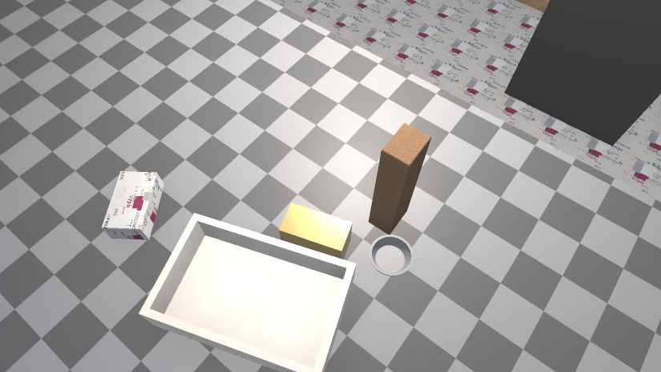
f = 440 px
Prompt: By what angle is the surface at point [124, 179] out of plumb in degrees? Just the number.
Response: 90

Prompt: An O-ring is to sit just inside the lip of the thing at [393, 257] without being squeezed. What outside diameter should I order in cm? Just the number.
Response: 4.9

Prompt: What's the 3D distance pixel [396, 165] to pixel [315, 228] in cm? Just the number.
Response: 13.3

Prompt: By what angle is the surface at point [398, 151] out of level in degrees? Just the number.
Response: 0

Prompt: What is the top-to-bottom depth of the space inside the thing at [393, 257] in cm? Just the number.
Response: 1.4

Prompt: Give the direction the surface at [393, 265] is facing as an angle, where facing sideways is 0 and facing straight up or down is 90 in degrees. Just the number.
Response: 90

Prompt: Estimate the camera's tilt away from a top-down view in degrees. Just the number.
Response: 32

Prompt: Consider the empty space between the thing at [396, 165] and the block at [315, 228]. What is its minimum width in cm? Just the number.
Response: 3.7

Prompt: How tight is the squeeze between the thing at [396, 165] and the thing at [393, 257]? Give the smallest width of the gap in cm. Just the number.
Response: 0.7

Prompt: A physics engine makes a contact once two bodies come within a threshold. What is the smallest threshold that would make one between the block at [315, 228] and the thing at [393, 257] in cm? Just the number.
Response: 2.8

